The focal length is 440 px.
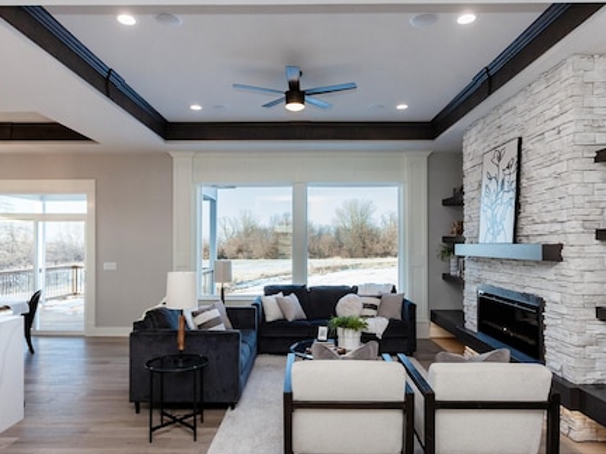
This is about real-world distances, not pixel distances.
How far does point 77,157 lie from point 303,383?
6.22m

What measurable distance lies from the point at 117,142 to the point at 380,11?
4.40m

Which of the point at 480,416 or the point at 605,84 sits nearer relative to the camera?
the point at 480,416

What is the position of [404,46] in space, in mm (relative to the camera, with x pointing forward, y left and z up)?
(3853, -880, 1555)

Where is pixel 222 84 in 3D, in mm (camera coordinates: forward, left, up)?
(4750, 860, 1514)

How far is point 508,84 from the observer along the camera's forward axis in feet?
13.3

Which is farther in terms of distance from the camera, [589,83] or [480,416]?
[589,83]

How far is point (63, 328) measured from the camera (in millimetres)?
7170

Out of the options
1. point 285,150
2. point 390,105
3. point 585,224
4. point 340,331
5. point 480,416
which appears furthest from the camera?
point 285,150

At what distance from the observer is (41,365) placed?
5355 mm

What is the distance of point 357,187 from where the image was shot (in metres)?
7.07

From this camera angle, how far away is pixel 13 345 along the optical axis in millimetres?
3587

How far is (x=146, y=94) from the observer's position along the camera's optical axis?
16.7ft

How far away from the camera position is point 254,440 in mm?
3239

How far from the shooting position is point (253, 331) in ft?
17.6

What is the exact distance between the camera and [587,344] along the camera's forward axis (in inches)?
130

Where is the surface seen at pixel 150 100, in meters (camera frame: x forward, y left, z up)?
(5.30, 1.81, 1.51)

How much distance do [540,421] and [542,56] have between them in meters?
2.68

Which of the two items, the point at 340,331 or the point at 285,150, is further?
the point at 285,150

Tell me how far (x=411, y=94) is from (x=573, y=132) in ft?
6.74

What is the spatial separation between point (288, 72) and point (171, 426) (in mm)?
3159

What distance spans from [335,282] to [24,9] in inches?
207

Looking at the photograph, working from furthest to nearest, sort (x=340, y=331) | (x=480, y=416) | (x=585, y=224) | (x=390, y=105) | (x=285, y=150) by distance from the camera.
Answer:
1. (x=285, y=150)
2. (x=390, y=105)
3. (x=340, y=331)
4. (x=585, y=224)
5. (x=480, y=416)
